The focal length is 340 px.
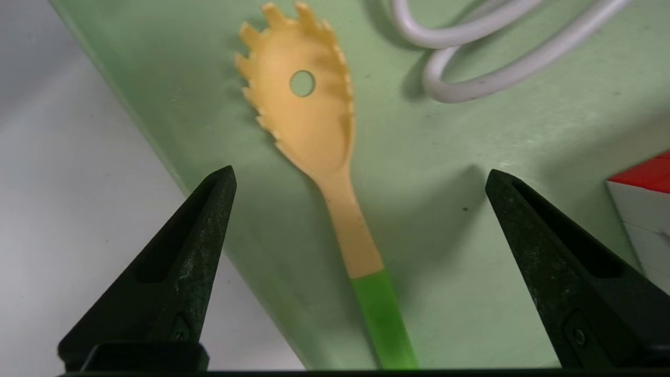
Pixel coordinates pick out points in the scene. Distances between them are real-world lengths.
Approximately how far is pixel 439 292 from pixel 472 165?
2.17 inches

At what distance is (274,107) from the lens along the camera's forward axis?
0.427 feet

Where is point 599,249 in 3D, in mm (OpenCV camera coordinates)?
(64, 15, 80)

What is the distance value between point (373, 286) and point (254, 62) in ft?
0.324

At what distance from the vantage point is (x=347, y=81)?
0.412ft

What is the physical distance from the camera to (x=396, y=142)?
13.2 cm

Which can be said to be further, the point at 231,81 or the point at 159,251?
the point at 231,81

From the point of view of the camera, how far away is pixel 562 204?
0.134m

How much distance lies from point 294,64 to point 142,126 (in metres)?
0.070

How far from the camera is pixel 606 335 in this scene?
67mm

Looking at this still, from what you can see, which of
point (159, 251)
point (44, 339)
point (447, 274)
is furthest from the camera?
point (44, 339)

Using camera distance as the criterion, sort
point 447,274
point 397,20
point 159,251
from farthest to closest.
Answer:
point 447,274, point 397,20, point 159,251

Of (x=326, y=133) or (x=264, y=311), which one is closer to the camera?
(x=326, y=133)

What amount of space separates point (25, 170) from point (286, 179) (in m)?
0.119

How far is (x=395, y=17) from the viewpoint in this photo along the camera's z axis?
120 millimetres

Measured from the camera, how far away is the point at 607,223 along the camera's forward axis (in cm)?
13.4

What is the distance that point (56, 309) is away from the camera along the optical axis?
0.161m

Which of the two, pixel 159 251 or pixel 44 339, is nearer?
pixel 159 251

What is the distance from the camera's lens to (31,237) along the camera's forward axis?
15.5cm

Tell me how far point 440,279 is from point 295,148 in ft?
0.266

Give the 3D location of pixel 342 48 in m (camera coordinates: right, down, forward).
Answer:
(0.004, -0.052, 0.127)

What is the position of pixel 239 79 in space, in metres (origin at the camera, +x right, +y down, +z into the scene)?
(-0.036, -0.042, 0.132)

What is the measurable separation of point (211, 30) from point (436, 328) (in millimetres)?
153
